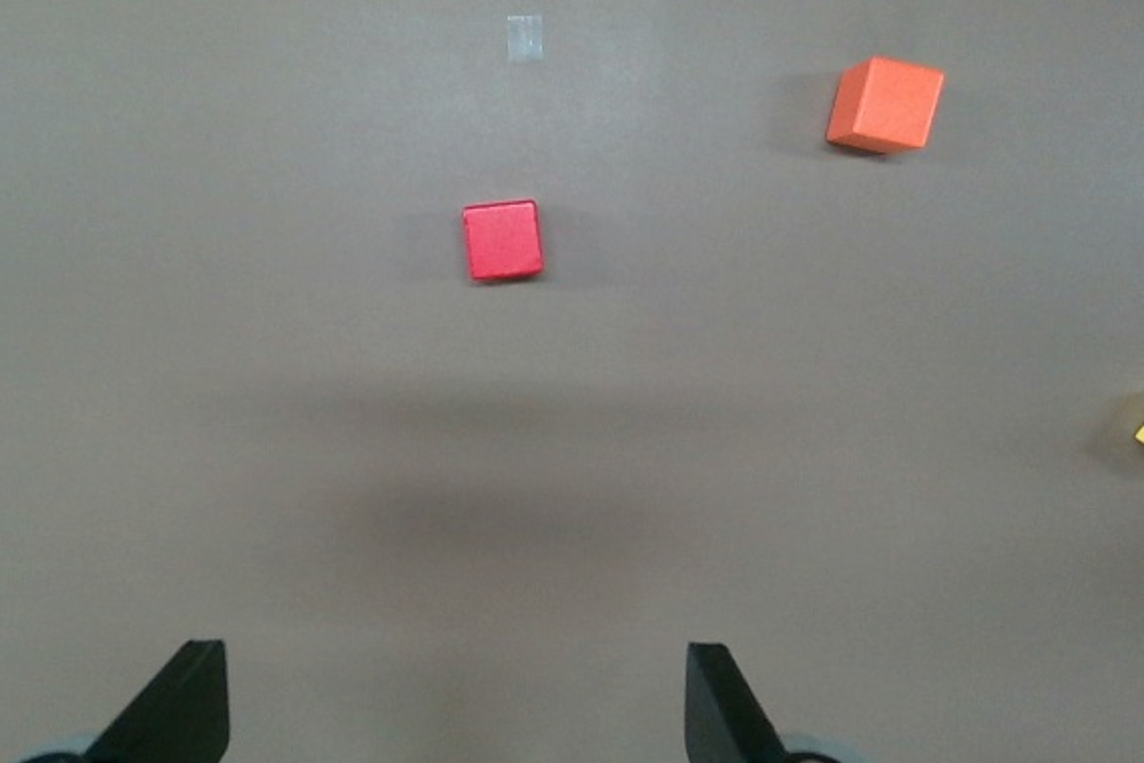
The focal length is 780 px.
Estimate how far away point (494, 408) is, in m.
0.59
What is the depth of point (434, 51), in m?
0.54
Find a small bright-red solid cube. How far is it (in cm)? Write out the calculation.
Pixel: (504, 235)
Endpoints: (499, 204), (507, 278)
Size in pixels = sqrt((507 - 499)**2 + (278 - 204)**2) = 74 px
Physical size ~ 5.0 cm
Distance from the camera = focal length * physical size / size in pixels = 780 * 5.0 / 74 = 52.7 cm
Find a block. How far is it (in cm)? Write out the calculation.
Pixel: (888, 97)
Endpoints: (837, 95), (933, 116)
Size in pixels = sqrt((933 - 837)**2 + (116 - 95)**2) = 98 px
Physical size ~ 6.2 cm
Distance from the camera = focal length * physical size / size in pixels = 780 * 6.2 / 98 = 49.3 cm
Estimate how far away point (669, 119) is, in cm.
54.7
